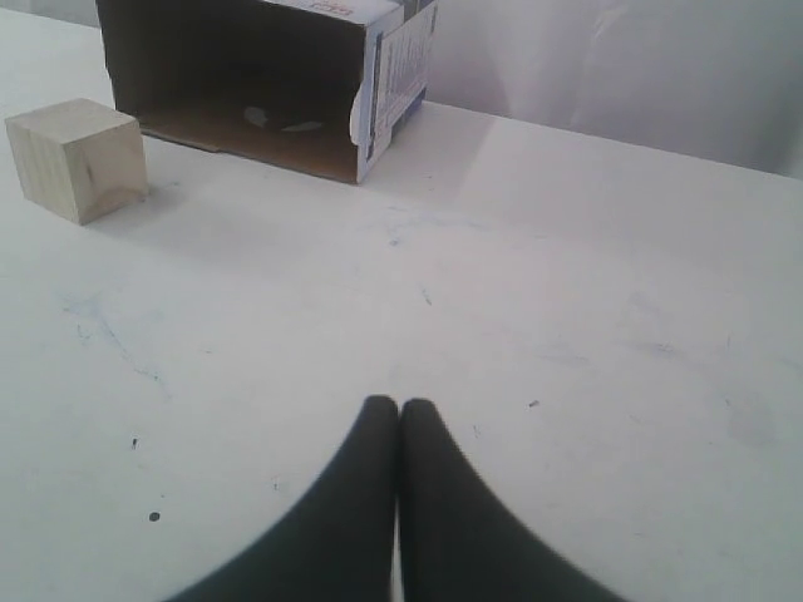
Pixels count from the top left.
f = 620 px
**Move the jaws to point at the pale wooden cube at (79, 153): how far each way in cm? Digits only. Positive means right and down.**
(-21.2, -0.3)

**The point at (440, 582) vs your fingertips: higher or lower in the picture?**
lower

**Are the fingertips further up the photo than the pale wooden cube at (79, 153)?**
no

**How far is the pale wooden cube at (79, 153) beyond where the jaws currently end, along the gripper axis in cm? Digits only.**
32.6

